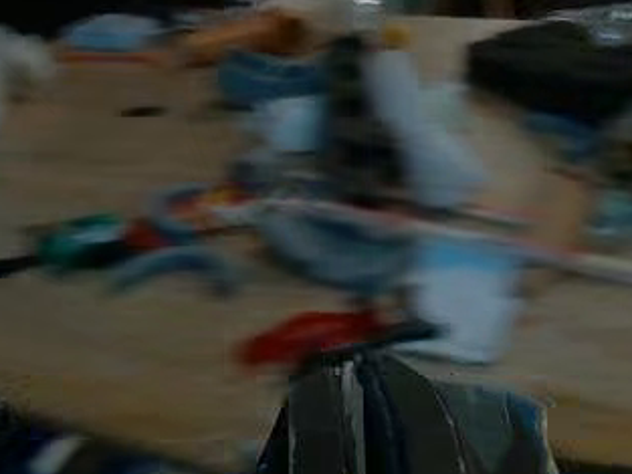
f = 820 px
1. distance camera the point at (431, 323)
I need it in cm.
The camera is 35.3 cm from the point at (431, 323).
2. am i right that the point at (334, 428) is further from camera than the point at (433, 184)
Answer yes or no.
no
3. Is the camera closer to the point at (556, 194) than to the point at (536, 267)? Answer yes or no.
no
4. distance camera the point at (342, 228)
I need it in cm.
It's 41.2 cm away.
5. Quick one: depth of the point at (356, 293) (cm)?
Maybe 37.8 cm.
